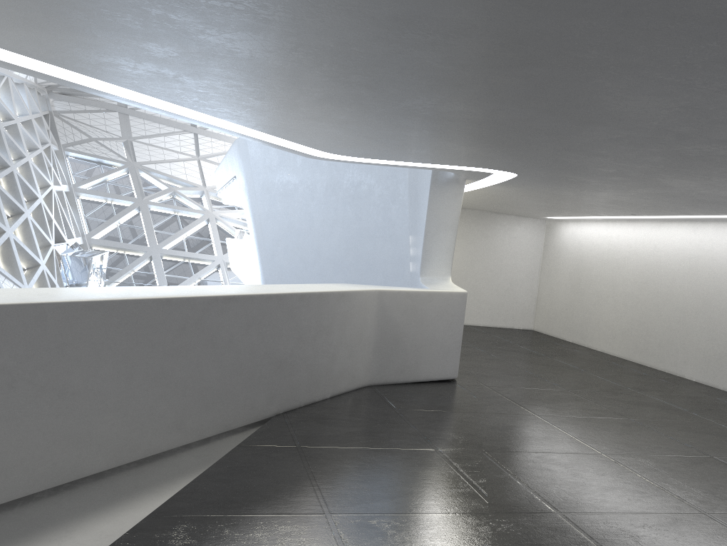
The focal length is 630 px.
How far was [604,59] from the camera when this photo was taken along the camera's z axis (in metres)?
4.45

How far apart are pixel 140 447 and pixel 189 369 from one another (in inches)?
37.9

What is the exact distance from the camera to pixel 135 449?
21.1 feet

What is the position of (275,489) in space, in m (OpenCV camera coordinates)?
(-0.85, 2.09, 6.10)

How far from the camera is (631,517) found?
6394 mm

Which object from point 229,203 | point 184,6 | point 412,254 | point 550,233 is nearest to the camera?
point 184,6

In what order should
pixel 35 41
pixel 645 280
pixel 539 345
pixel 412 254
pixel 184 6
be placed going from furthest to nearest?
pixel 539 345, pixel 645 280, pixel 412 254, pixel 35 41, pixel 184 6

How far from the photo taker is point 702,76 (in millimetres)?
4599

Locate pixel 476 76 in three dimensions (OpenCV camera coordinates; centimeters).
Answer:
(91, -158, 509)

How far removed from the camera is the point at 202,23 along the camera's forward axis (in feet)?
14.1

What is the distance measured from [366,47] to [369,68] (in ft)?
1.76

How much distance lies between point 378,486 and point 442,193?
7.53 m

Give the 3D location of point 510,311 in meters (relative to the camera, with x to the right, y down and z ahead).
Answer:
(5.06, 1.32, 21.74)

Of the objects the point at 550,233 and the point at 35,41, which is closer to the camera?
the point at 35,41

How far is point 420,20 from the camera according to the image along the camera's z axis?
3.96 meters

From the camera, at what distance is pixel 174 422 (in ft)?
22.6

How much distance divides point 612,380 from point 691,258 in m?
4.06

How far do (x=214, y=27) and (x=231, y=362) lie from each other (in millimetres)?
4313

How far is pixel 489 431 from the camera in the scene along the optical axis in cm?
891

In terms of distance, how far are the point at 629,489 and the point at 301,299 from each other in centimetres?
469

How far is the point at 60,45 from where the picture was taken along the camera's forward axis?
512cm

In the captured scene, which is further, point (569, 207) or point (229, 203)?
point (229, 203)

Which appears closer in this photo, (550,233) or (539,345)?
(539,345)
